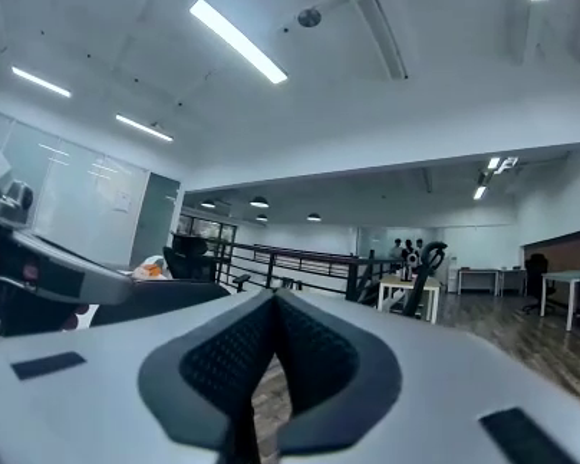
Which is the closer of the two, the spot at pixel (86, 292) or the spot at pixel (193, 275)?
The spot at pixel (86, 292).
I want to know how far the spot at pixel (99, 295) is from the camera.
5.8in.
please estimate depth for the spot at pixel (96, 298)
5.7in.
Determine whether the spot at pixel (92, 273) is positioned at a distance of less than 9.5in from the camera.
Yes.
